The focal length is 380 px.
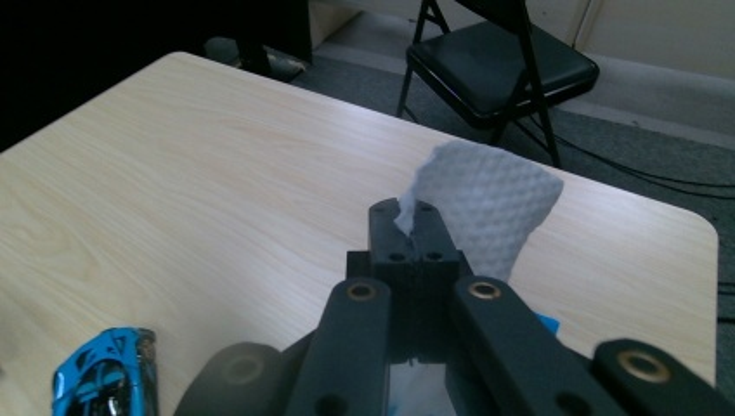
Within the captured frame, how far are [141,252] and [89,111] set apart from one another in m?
0.315

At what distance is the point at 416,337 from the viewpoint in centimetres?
8.5

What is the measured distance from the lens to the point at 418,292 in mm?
83

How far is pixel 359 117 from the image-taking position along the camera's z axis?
0.502m

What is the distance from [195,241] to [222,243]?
31mm

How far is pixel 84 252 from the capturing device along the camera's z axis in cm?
39.3

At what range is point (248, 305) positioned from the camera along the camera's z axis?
13.41 inches

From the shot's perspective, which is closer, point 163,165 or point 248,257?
point 248,257

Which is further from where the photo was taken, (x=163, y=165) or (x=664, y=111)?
(x=664, y=111)

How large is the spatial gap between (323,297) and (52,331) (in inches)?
9.71

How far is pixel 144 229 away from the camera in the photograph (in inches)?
15.97

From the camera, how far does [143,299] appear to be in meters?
0.353

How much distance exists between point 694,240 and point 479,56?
802 millimetres

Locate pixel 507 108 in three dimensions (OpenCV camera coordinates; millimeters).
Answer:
(335, -237, 897)

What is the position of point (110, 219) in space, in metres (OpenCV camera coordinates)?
(-0.288, 0.013, 0.419)

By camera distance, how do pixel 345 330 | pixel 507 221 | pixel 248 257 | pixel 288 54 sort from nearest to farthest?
pixel 345 330 → pixel 507 221 → pixel 248 257 → pixel 288 54

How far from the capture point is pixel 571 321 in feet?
1.020

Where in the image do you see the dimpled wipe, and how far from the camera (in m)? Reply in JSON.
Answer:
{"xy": [491, 203], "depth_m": 0.130}
